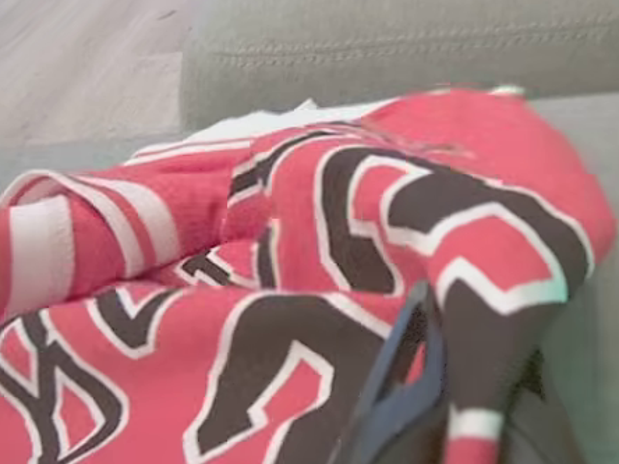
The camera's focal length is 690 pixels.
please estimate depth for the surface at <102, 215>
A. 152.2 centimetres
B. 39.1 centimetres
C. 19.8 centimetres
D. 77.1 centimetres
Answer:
C
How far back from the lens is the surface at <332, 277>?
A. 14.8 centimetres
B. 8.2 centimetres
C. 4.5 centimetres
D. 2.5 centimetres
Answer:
A
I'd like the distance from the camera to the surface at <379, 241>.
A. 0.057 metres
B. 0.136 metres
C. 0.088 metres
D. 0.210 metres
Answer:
B
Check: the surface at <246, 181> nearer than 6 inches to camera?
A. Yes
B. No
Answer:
B
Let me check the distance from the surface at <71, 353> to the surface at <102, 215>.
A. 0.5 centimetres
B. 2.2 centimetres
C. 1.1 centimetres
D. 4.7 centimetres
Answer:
D
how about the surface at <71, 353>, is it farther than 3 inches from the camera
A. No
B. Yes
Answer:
B
